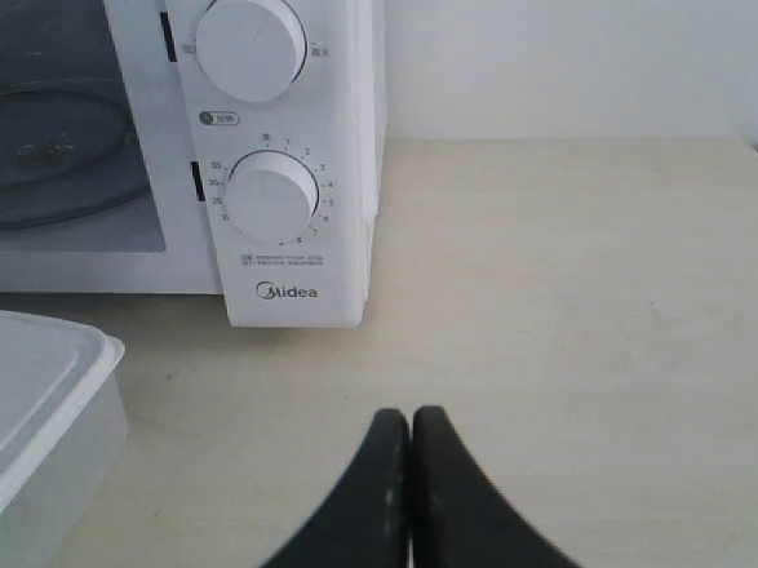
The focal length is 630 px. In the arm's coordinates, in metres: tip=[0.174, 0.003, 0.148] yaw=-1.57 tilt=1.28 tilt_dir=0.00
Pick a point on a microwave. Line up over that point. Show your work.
Microwave: pixel (194, 142)
Spot straight below the gripper: below the image
Offset right in the image ≈ -0.105 m
Offset up in the image ≈ 0.217 m
Image right, in the arm's axes = (cos(yaw), sin(yaw)) = (cos(-1.57), sin(-1.57)) = (0.001, -1.000)
Image up, in the arm's axes = (-sin(yaw), cos(yaw)) = (1.000, 0.001)
Move = offset right × image right + offset up × image up = -0.105 × (0.001, -1.000) + 0.217 × (1.000, 0.001) = (0.217, 0.105) m
New position = tip + move = (0.174, 0.003) + (0.217, 0.105) = (0.391, 0.108) m
Length of the move = √(0.217² + 0.105²) = 0.241 m
Lined up before moving (within 0.02 m)? 0.241 ≥ 0.02, so no
